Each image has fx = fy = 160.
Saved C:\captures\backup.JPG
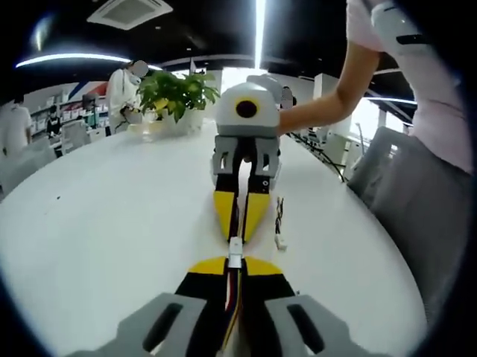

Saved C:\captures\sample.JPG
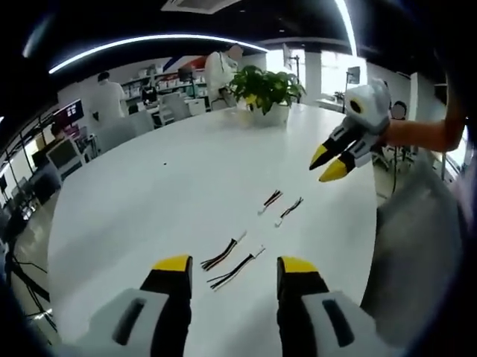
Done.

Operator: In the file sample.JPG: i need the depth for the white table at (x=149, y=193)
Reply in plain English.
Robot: From where the picture was taken, the white table at (x=149, y=193) is about 35.6 centimeters away.
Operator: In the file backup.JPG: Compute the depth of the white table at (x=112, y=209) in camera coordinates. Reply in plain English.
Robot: The estimated depth of the white table at (x=112, y=209) from the camera is 17.2 centimeters.
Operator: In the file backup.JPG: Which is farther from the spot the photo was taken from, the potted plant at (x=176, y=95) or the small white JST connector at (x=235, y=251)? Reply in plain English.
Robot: Comparing how far the potted plant at (x=176, y=95) and the small white JST connector at (x=235, y=251) are from the camera, the farther is the potted plant.
